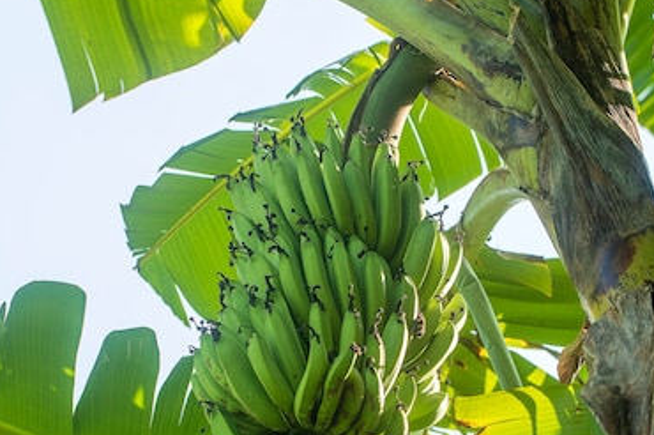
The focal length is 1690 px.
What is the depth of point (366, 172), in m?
2.237
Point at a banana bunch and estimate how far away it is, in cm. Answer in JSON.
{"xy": [324, 336], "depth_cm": 206.2}
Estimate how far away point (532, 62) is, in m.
2.097
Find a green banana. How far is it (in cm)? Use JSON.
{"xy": [386, 198], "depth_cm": 221.8}
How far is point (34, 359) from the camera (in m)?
2.651
